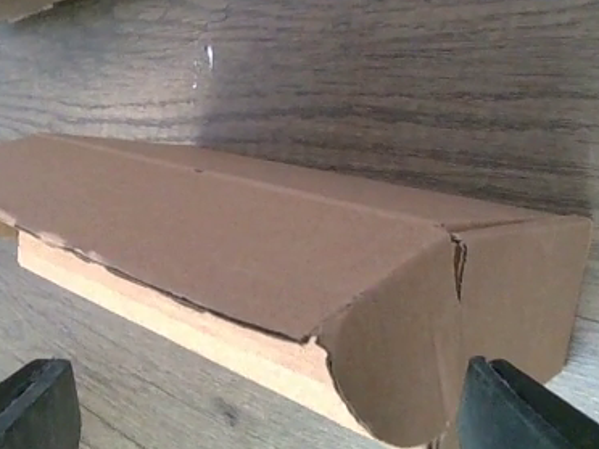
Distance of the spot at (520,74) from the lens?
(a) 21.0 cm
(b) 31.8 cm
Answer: (a)
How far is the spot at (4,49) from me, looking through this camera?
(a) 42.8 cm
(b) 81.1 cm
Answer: (a)
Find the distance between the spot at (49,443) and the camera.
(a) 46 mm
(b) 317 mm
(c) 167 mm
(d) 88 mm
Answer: (d)
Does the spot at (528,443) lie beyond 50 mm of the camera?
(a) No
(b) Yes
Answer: (b)
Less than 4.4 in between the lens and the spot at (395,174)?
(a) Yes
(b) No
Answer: (b)
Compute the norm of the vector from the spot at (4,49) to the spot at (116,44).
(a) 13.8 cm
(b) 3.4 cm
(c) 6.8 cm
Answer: (a)
